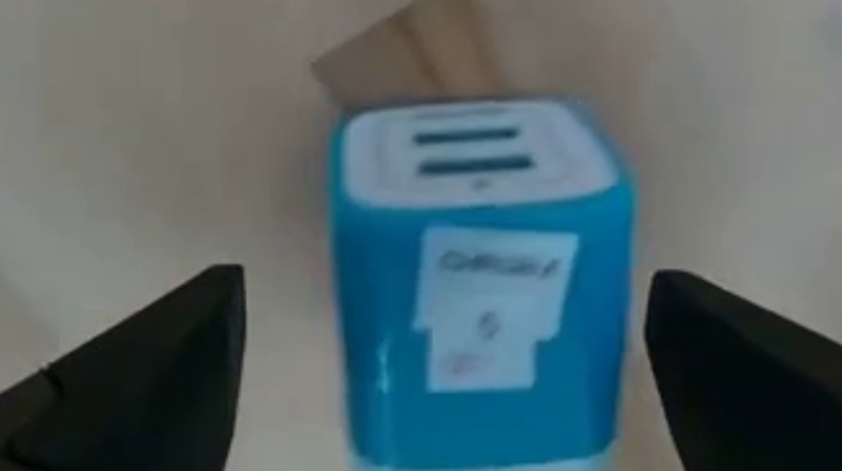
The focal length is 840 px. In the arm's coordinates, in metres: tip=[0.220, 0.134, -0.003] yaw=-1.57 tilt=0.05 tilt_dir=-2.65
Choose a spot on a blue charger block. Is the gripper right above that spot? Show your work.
Blue charger block: pixel (483, 192)
Spot straight below the gripper: (454, 302)
Error right in the picture ≈ 0.000 m
Error up in the picture ≈ 0.023 m
Picture right, in the arm's axes = (cos(yaw), sin(yaw)) = (cos(-1.57), sin(-1.57)) = (0.001, -1.000)
Picture up, in the arm's axes = (-sin(yaw), cos(yaw)) = (1.000, 0.001)
Move = error right * picture right + error up * picture up = 0.000 * (0.001, -1.000) + 0.023 * (1.000, 0.001) = (0.023, 0.000) m
Goal = tip + move = (0.220, 0.134) + (0.023, 0.000) = (0.243, 0.134) m
Distance to move = sqrt(0.023^2 + 0.000^2) = 0.023 m
Lined up (within 0.02 m)? 0.023 >= 0.02, so no
